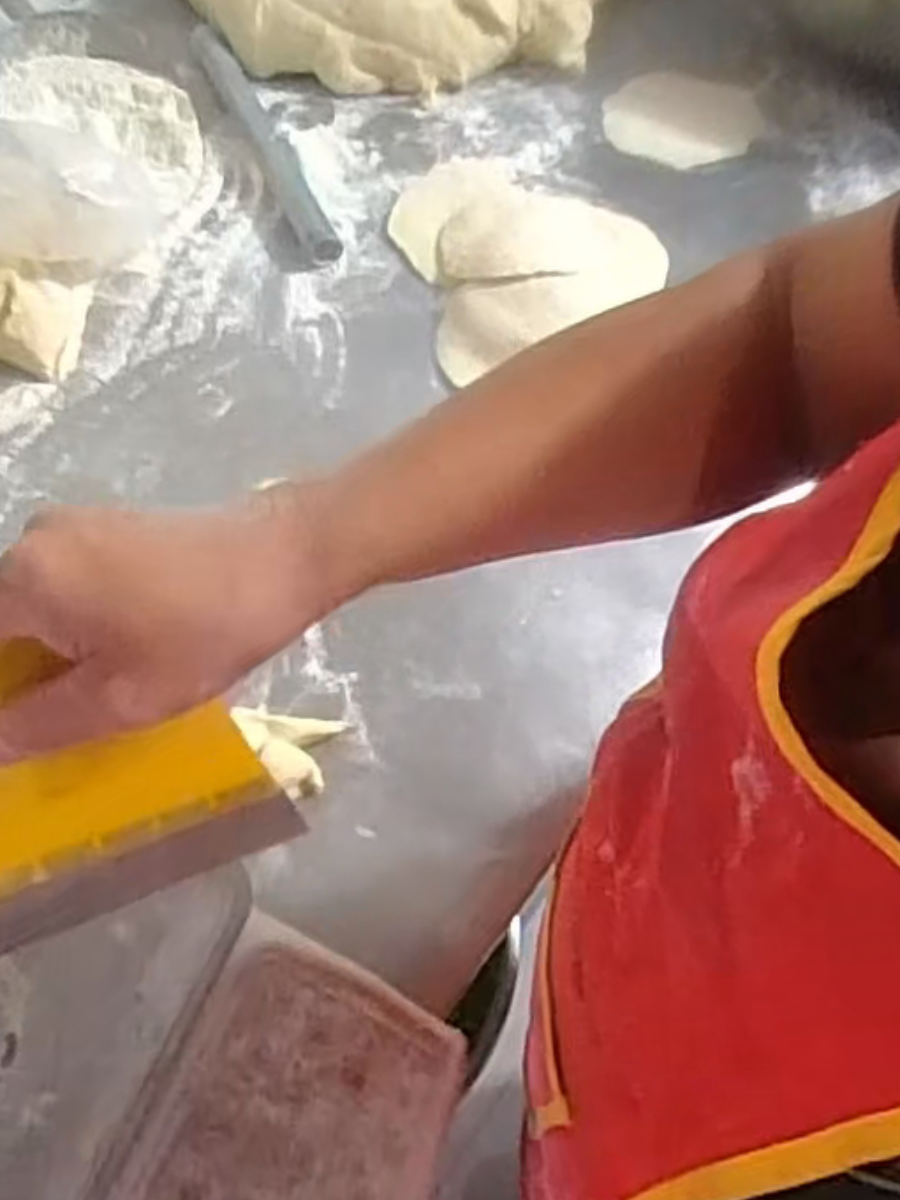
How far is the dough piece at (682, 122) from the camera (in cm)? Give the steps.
Opposite edges: (603, 101), (760, 134)
Real size ≈ 12.7 cm
Apparent size = sqrt((760 - 603)^2 + (134 - 101)^2) = 160 px
Focal length ≈ 1110 px
Depth = focal length * real size / apparent size = 1110 * 12.7 / 160 = 88.1 cm
